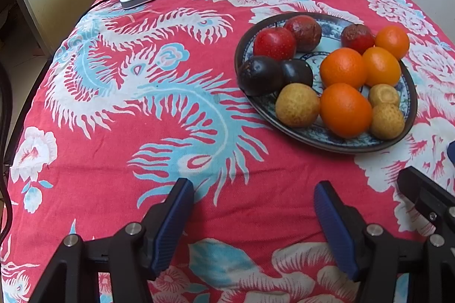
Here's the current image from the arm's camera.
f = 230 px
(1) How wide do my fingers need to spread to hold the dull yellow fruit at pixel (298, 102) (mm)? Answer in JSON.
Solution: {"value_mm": 25}
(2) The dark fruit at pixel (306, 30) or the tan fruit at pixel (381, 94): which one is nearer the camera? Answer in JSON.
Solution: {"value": "tan fruit"}
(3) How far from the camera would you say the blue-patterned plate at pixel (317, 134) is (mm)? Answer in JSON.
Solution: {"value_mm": 136}
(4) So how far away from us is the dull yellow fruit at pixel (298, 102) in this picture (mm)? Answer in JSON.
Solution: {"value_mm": 121}
